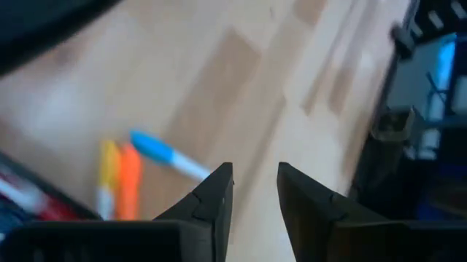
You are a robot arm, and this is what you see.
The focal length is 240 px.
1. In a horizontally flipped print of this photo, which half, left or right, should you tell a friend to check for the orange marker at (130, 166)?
right
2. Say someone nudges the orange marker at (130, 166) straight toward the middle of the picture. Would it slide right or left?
right
